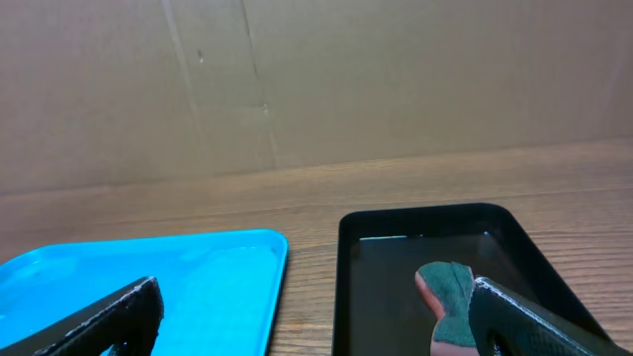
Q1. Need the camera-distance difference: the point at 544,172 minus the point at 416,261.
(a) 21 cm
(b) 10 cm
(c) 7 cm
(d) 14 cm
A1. d

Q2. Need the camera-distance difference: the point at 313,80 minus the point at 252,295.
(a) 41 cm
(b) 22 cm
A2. b

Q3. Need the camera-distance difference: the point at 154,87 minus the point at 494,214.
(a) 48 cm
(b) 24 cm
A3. b

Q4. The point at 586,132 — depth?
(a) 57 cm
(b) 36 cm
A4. a

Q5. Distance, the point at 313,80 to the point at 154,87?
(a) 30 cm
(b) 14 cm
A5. a

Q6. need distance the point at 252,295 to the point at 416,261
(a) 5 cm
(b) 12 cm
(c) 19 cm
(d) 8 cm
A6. c

